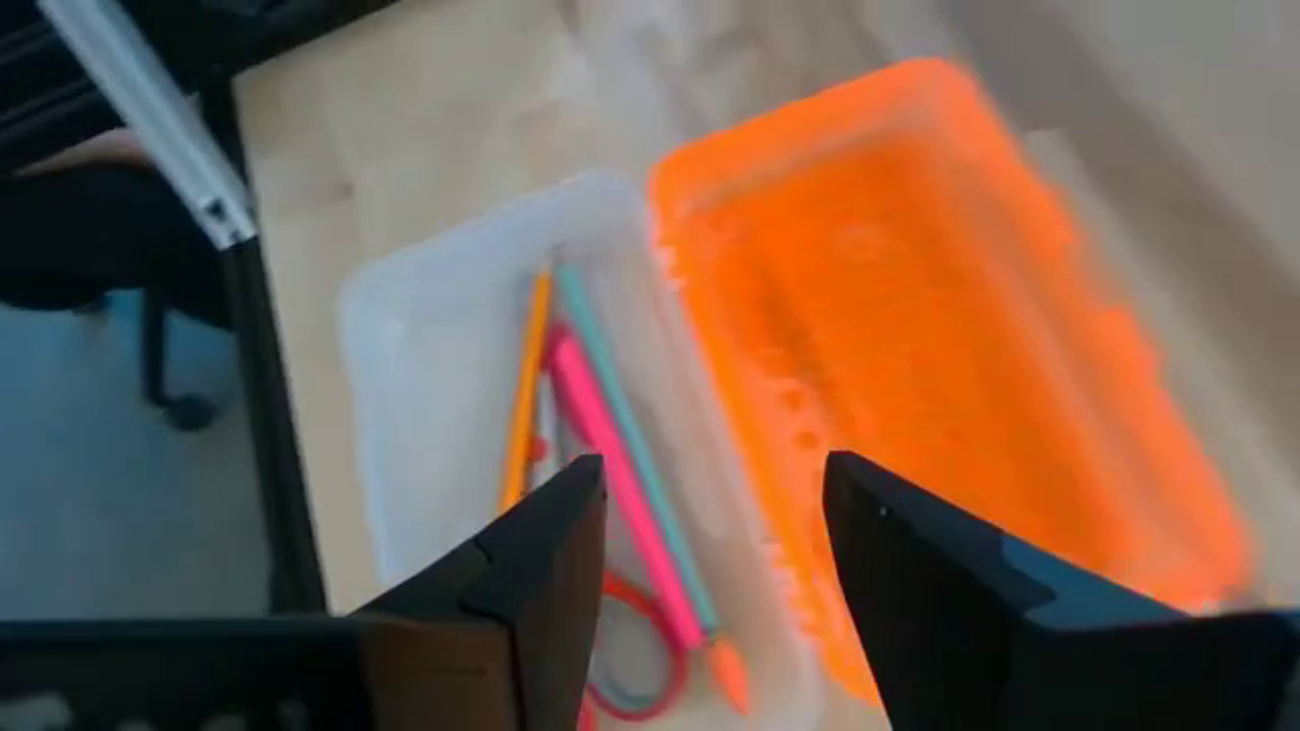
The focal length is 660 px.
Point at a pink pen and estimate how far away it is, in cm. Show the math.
Pixel: (571, 372)
Endpoints: (553, 335), (687, 648)
Apparent size = sqrt((687 - 553)^2 + (648 - 335)^2) = 340 px
Physical size: about 13.6 cm
Distance = focal length * physical size / apparent size = 660 * 13.6 / 340 = 26.4 cm
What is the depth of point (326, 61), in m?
0.363
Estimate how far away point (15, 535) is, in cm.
126.6
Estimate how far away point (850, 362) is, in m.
0.267
